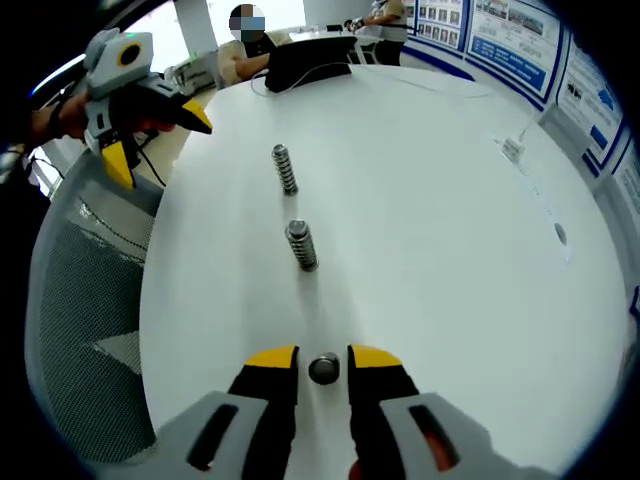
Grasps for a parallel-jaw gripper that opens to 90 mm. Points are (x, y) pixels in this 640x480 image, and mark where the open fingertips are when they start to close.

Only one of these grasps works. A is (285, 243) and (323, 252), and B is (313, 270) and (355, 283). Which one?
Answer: A

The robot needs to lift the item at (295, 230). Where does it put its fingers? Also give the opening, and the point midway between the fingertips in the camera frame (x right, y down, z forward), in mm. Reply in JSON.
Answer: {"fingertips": [[278, 258], [327, 242]], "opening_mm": 38, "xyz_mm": [-15, 2, 151]}

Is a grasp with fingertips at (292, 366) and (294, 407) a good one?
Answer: No

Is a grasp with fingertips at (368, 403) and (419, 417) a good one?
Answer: No

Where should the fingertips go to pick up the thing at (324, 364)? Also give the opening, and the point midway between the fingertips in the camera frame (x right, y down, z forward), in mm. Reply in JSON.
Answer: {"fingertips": [[299, 352], [354, 379]], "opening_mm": 38, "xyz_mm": [2, 72, 114]}

